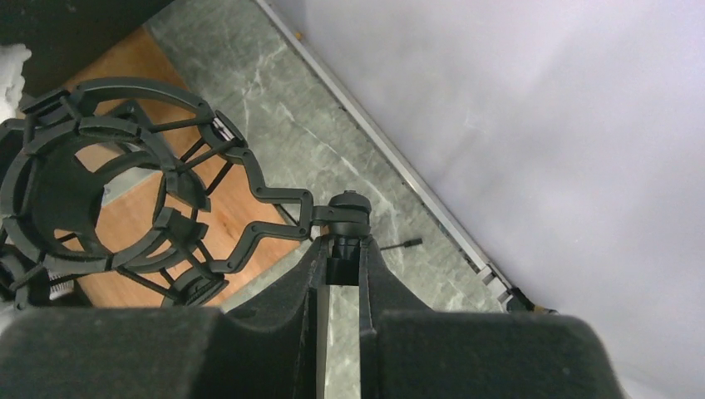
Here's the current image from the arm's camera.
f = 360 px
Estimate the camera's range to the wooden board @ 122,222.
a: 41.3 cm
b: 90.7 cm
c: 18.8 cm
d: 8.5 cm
a
